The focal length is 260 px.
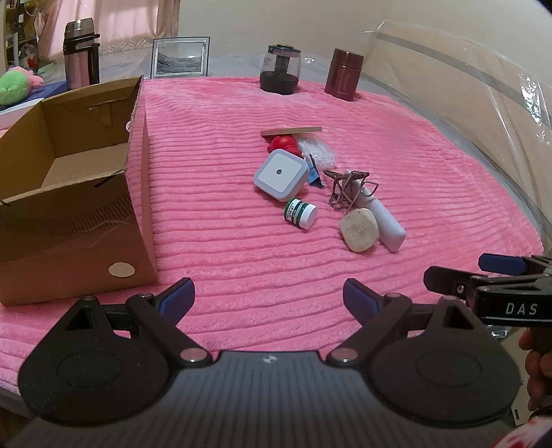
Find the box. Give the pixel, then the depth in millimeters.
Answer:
(69, 221), 146 millimeters

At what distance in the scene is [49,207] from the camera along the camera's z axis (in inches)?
5.16

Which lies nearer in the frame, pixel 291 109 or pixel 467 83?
pixel 291 109

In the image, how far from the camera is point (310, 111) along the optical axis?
24.75 inches

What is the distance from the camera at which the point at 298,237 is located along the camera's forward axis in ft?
1.002

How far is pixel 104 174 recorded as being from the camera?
14.2cm

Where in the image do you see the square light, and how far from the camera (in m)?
[280,175], 0.345 m

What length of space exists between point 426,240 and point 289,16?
149.5 cm

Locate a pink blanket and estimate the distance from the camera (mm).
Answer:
[242,241], 289 mm

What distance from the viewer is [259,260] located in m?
0.274

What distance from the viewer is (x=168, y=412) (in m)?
0.039

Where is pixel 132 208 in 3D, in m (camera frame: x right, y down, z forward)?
(-0.098, -0.007, 0.165)

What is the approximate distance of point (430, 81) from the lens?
3.349 feet

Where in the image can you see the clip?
(315,176)

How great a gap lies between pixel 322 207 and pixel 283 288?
14.5cm

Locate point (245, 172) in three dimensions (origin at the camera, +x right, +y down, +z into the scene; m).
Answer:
(-0.037, -0.071, 0.391)

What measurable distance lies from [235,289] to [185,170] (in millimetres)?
216

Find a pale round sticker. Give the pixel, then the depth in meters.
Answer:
(121, 270), 0.199 meters

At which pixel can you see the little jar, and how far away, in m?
(301,214), 0.306 m

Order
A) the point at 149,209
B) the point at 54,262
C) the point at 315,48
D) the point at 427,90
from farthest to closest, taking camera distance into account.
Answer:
the point at 315,48, the point at 427,90, the point at 149,209, the point at 54,262

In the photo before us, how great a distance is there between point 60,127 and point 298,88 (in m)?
0.729

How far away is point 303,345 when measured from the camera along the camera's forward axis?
21.3 cm

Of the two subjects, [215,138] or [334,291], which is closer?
[334,291]
